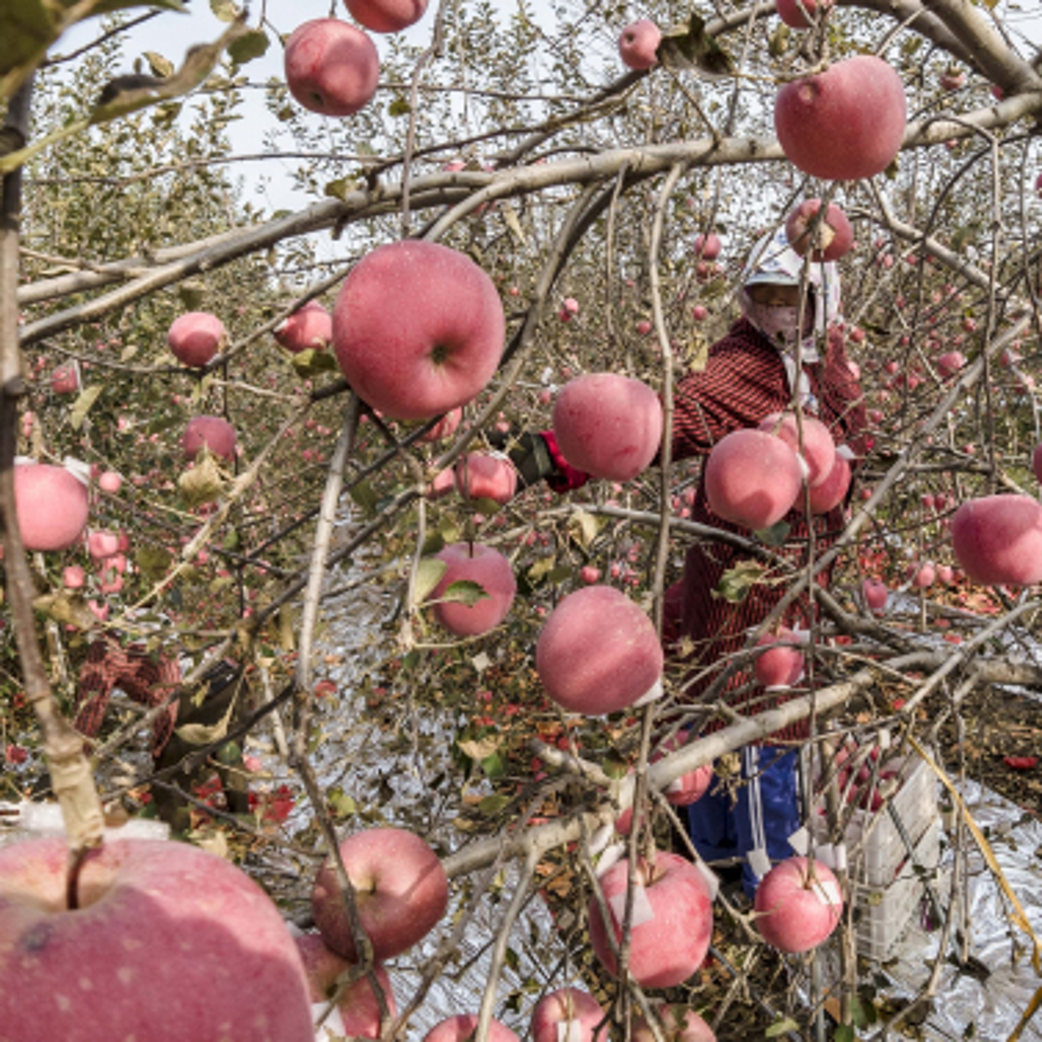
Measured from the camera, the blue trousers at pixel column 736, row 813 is 2.72 m away.
